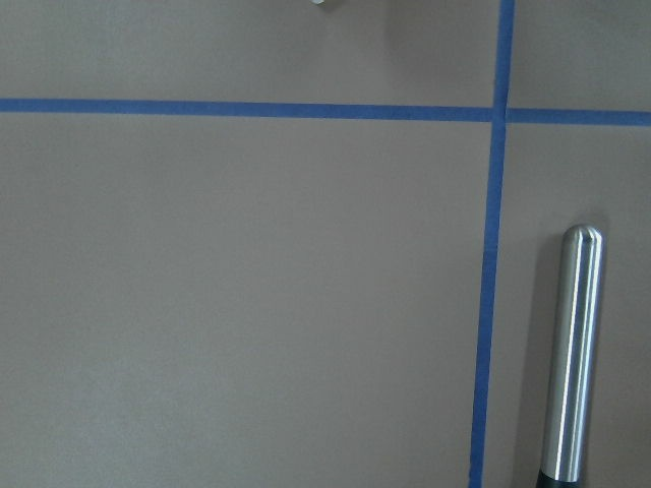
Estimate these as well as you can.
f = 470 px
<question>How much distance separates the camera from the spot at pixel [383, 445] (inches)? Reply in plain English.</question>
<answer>The distance between the lens and the spot at pixel [383, 445] is 13.7 in.</answer>
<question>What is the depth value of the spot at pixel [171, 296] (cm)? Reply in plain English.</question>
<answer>The distance between the lens and the spot at pixel [171, 296] is 34.8 cm.</answer>
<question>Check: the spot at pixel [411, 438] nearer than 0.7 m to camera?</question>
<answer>yep</answer>
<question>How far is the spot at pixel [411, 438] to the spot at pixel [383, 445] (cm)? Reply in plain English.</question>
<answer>Taking depth into account, the spot at pixel [411, 438] and the spot at pixel [383, 445] are 2.1 cm apart.</answer>
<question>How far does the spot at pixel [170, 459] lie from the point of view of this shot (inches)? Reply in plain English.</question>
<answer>The distance between the lens and the spot at pixel [170, 459] is 14.1 in.</answer>
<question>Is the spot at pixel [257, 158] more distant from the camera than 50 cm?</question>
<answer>nope</answer>
